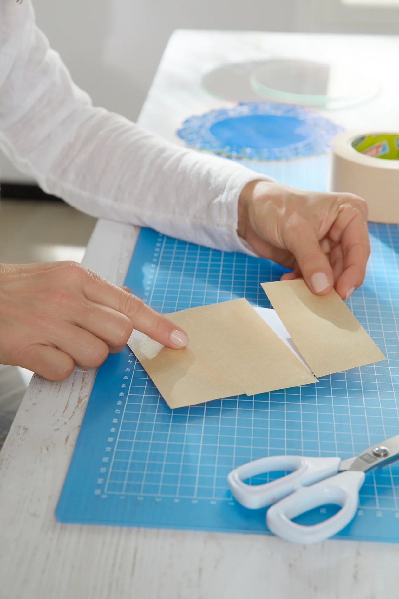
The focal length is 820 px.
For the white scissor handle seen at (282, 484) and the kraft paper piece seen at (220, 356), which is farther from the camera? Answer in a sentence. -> I'd go with the kraft paper piece.
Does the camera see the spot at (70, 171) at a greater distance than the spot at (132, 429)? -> yes
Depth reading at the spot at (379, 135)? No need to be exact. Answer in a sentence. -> Its depth is about 74 centimeters.
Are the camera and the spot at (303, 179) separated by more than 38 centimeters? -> yes
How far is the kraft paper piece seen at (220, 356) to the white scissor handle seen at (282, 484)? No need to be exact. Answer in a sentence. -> They're about 12 centimeters apart.
